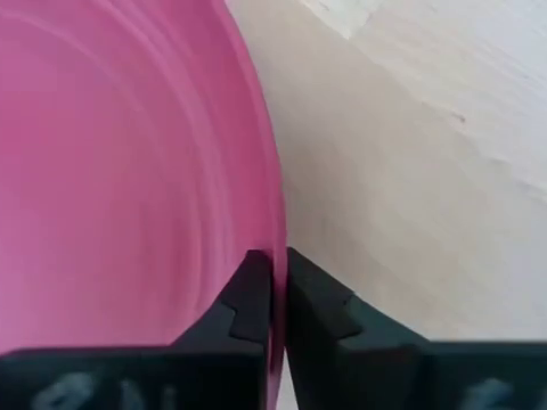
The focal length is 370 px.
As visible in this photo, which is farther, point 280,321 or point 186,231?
point 186,231

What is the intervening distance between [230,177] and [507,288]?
10.6 cm

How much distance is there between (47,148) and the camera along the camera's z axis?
0.424 feet

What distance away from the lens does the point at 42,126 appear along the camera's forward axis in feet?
0.421

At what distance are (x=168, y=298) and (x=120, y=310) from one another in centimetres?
2.0

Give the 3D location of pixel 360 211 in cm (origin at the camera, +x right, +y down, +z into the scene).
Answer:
(3.1, 0.2, 13.5)

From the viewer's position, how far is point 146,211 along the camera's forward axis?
0.129 m

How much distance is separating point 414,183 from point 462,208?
0.019m

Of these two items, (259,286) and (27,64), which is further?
(27,64)

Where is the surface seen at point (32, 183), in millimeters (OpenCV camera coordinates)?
(-91, -8, 130)

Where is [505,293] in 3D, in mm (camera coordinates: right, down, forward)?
(82, 31, 138)

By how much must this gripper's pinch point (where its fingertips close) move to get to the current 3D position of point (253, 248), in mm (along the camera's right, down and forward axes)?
(-7, -5, 7)

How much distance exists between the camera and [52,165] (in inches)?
5.10

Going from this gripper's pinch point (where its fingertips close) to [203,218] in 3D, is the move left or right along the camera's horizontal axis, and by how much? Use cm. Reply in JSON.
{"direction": "left", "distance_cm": 2.5}

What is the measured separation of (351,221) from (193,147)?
0.062 m

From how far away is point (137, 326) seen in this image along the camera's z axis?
0.437ft

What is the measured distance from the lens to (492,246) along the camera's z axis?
0.137 metres

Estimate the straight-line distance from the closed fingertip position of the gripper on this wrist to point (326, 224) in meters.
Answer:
0.034

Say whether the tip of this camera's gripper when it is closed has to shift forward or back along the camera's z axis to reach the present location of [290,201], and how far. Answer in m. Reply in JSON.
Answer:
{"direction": "forward", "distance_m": 0.026}

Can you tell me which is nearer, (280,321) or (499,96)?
(280,321)

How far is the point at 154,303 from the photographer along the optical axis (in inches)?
5.21

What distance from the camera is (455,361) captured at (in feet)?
0.119

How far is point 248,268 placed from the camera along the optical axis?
93mm

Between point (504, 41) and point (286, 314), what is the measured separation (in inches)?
4.69

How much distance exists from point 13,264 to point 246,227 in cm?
9.5
